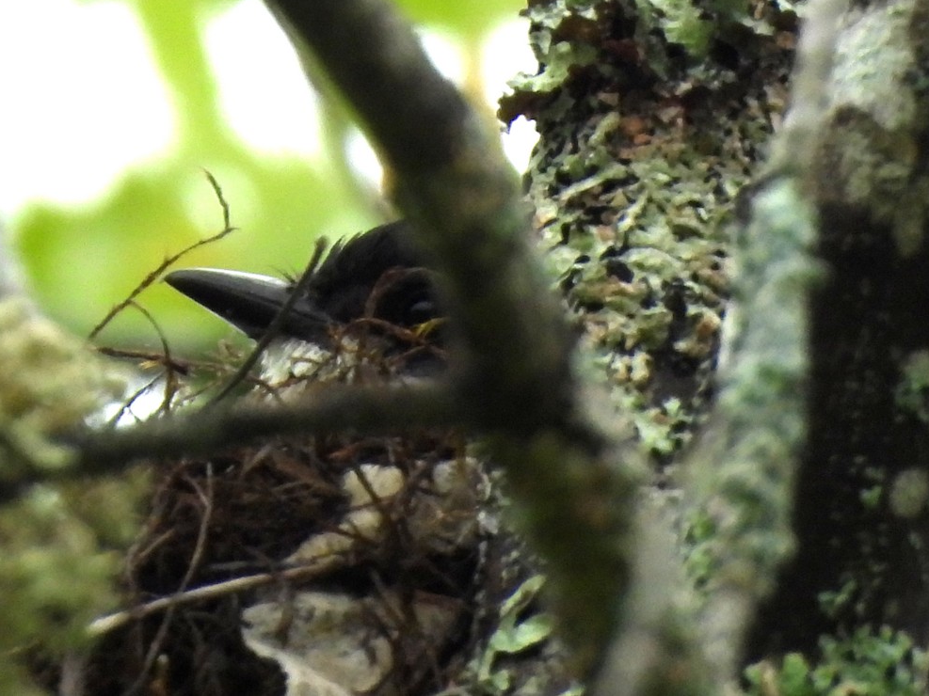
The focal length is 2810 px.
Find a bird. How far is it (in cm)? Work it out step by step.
Pixel: (334, 307)
Endpoints: (165, 279), (440, 308)
Span in pixels = √((440 − 165)² + (308 − 279)²) = 277 px
True span ≈ 4.5 cm
Depth = focal length × true span ÷ span in pixels = 2810 × 4.5 ÷ 277 = 45.6 cm
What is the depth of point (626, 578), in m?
0.236
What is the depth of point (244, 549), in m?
0.355
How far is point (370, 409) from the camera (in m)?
0.229
